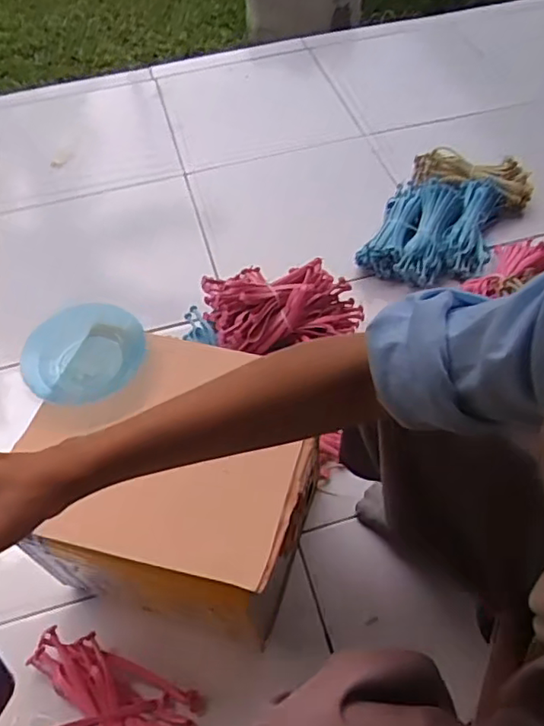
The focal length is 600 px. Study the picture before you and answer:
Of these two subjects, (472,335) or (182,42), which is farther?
(182,42)

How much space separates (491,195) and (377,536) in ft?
2.04

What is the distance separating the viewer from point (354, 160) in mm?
1259

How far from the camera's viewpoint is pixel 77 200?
1693mm

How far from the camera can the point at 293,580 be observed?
0.74m

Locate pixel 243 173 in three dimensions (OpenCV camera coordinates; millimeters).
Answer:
(-58, -391, 1227)

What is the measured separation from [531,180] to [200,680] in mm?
938

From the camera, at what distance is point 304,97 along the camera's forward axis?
4.951ft

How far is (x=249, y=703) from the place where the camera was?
67.7 centimetres

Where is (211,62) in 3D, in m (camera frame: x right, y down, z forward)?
(-0.138, -0.692, 1.370)

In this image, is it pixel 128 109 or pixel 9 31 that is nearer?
pixel 128 109

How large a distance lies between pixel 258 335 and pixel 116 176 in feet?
3.14

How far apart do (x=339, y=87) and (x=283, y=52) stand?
184 mm

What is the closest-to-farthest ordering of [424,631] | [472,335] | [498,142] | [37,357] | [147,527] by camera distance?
[472,335] < [147,527] < [37,357] < [424,631] < [498,142]

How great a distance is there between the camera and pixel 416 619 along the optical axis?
70.1 cm

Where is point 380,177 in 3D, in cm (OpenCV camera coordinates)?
(24.0, -41.1, 131.8)

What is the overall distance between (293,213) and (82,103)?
55.4 centimetres

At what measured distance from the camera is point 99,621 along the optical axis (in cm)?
71.3

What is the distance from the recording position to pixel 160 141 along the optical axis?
1.50 m

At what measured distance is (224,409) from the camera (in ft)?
1.24

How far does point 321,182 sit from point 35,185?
0.76 metres

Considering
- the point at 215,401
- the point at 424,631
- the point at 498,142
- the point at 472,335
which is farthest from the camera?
the point at 498,142

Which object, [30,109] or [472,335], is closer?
[472,335]
